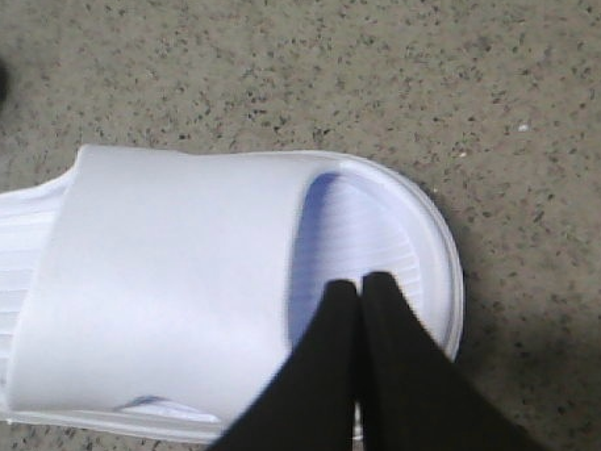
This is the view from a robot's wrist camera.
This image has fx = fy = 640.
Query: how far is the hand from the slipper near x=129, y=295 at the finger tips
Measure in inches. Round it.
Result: 4
